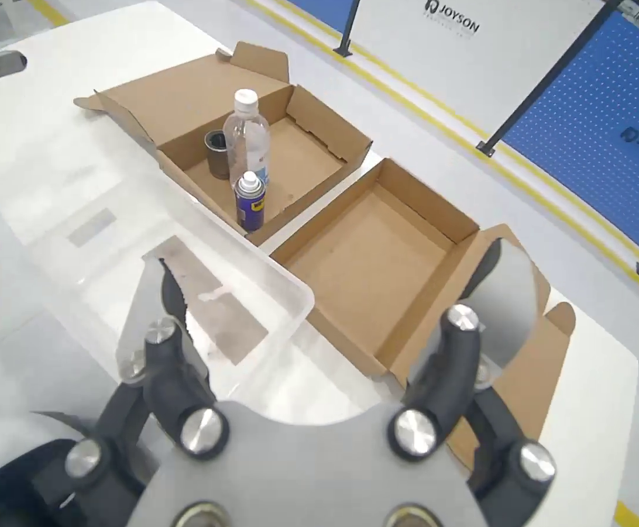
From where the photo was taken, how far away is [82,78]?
1.729 ft

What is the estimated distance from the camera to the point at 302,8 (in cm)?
231.8

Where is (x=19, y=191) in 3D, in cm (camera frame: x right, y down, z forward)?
(-48.6, -11.4, 40.5)

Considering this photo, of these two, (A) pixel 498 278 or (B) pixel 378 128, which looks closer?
(A) pixel 498 278

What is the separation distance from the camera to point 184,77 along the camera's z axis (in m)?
0.567

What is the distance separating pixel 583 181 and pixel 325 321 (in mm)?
2485

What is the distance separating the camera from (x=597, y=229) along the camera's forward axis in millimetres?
1975

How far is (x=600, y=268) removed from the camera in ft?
5.987

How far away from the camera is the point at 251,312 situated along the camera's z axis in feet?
1.348

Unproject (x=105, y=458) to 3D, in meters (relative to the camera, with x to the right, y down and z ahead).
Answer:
(-0.051, 0.047, 0.064)

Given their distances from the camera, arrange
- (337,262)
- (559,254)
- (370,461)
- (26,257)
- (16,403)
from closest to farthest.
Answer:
(370,461), (26,257), (337,262), (16,403), (559,254)

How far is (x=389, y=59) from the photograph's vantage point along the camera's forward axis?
7.141ft

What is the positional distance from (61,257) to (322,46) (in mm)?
2719

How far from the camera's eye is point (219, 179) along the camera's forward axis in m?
0.491

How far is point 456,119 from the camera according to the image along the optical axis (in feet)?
7.093

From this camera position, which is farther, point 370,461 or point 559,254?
point 559,254

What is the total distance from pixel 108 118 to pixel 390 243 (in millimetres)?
593

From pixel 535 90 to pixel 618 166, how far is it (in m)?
0.731

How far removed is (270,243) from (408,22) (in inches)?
93.75

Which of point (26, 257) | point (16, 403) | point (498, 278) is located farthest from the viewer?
point (16, 403)

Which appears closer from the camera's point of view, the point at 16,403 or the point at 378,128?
the point at 16,403

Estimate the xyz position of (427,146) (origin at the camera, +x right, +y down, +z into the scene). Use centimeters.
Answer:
(78.6, -84.7, 198.0)

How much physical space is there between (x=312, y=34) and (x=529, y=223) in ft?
7.737
